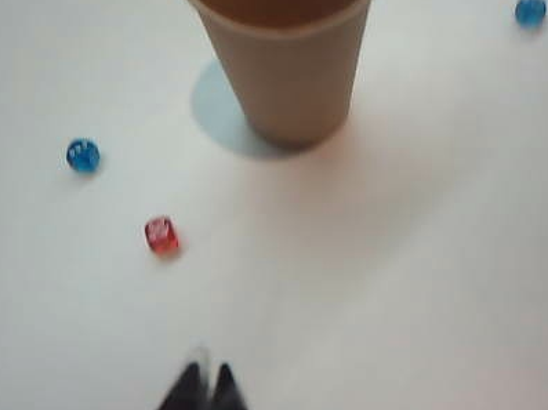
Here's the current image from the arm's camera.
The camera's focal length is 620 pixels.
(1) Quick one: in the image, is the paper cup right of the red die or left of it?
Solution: right
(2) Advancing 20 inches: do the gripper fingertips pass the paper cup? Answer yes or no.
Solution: Yes
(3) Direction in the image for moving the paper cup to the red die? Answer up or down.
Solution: down
